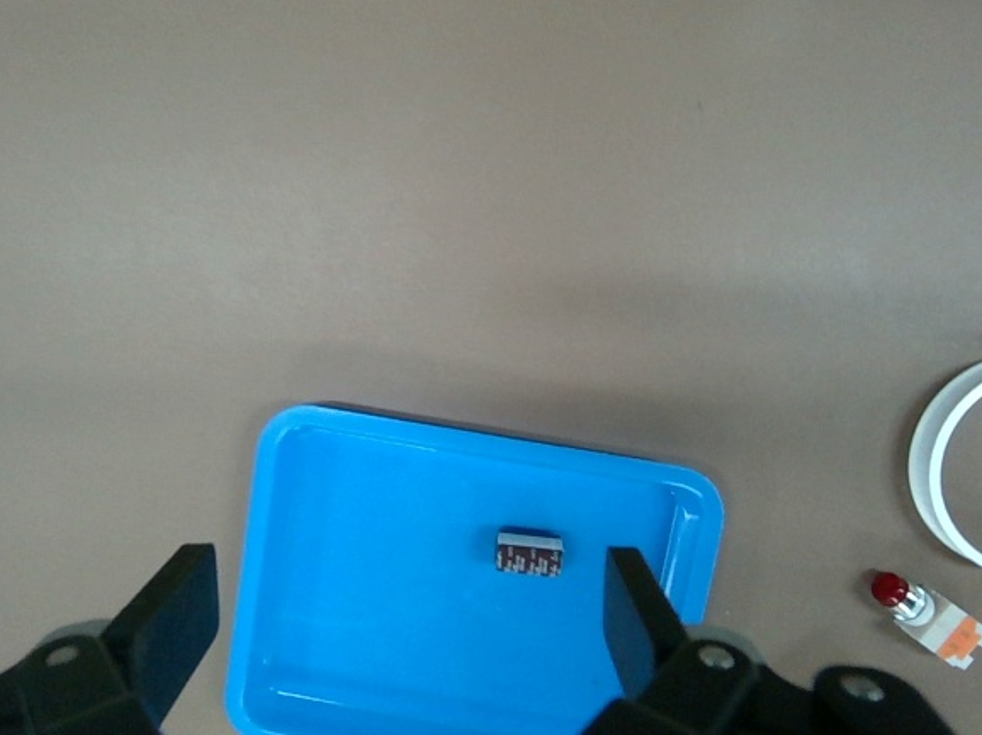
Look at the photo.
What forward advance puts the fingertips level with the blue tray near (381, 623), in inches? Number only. 12.7
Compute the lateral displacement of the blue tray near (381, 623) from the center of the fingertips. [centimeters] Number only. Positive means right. -4.5
